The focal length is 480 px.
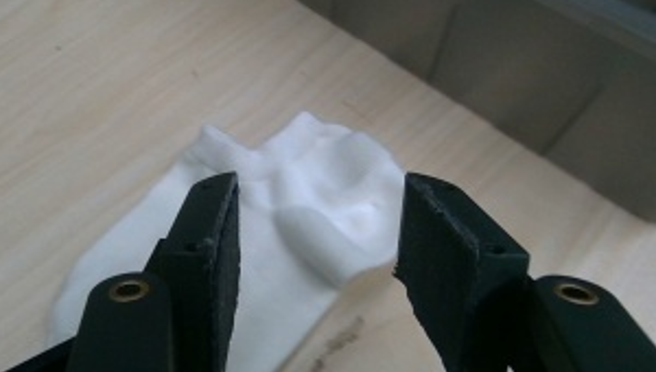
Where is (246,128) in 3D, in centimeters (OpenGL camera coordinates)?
(-3.7, 2.6, -20.8)

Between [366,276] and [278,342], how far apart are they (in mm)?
41

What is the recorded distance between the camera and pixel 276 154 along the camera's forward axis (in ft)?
0.621

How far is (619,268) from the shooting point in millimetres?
193

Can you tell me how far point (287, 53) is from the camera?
0.230m

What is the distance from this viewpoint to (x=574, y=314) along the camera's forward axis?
0.068 m

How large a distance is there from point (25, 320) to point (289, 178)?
0.111m

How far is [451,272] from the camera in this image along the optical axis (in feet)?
0.271

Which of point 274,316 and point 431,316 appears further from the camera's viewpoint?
point 274,316

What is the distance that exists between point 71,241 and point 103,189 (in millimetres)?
25

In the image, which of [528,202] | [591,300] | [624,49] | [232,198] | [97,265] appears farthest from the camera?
[528,202]

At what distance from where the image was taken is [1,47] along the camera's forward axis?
0.221 meters

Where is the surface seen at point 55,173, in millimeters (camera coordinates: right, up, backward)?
(-116, 5, -190)

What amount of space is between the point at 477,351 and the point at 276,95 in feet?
0.530

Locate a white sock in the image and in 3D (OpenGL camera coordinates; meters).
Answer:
(254,235), at (-0.029, -0.019, -0.182)

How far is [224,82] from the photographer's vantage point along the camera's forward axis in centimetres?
21.9

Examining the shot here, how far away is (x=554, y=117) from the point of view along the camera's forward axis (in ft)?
0.628

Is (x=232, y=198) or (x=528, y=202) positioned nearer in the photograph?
(x=232, y=198)
